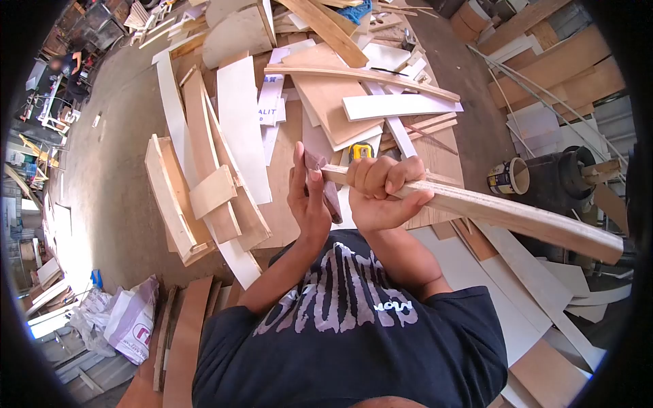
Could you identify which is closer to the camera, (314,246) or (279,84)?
(314,246)

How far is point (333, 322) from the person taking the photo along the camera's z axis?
0.247 meters

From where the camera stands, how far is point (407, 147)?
669 mm

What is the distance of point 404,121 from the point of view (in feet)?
2.383

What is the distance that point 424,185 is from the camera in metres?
0.193

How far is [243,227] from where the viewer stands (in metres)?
0.595

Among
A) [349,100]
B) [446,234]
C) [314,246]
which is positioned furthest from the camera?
[446,234]

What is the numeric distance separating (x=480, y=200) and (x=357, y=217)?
0.152m

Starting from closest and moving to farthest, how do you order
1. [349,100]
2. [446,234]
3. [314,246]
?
1. [314,246]
2. [349,100]
3. [446,234]

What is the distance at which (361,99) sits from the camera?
623mm

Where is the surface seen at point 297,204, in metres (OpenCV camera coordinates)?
(-0.043, 0.012, 0.334)

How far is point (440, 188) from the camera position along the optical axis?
0.587ft

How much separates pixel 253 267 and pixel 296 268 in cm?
33.8

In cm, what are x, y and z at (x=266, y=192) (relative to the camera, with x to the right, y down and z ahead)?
(-17.1, -1.2, 60.9)

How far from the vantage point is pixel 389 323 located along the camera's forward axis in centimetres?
22.6

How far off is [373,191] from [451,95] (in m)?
0.825

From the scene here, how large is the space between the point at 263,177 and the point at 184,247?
37.9 cm

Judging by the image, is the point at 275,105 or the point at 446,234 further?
the point at 446,234

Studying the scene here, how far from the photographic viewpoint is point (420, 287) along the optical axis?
1.156ft

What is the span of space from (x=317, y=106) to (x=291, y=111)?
107mm

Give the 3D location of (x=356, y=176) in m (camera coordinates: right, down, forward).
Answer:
(0.038, -0.023, 0.243)

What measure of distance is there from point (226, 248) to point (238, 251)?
4.5 centimetres
